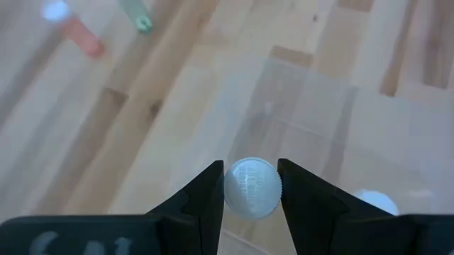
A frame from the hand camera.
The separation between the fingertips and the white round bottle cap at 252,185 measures 1.3 centimetres.
